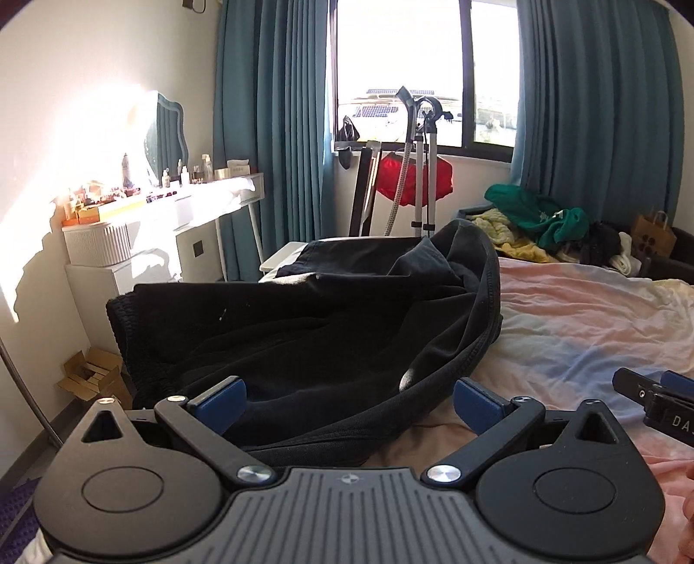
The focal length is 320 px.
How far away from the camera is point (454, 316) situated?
1.492ft

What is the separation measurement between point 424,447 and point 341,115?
2.087 m

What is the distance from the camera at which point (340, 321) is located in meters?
0.463

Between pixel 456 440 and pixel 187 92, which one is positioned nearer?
pixel 456 440

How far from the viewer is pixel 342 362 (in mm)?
425

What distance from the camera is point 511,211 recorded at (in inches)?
58.06

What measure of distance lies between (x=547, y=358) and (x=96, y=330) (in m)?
1.521

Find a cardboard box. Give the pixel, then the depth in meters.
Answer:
(93,378), 0.985 meters

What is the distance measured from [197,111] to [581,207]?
236.6cm

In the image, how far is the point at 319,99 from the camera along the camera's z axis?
62.34 inches

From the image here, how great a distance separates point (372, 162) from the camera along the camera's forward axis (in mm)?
1113

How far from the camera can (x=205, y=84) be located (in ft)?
5.062

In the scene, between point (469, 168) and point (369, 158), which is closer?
point (369, 158)

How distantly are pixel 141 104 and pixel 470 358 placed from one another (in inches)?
68.57

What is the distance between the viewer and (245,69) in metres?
1.556

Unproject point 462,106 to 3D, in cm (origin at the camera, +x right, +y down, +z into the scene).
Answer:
(66.5, -118.5, 161.0)

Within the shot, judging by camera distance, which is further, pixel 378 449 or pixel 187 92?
pixel 187 92

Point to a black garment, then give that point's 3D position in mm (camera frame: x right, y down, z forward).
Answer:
(312, 335), at (-54, 45, 450)

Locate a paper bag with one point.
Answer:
[653,231]

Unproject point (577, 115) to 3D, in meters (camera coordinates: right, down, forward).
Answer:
(1.272, -1.055, 1.260)
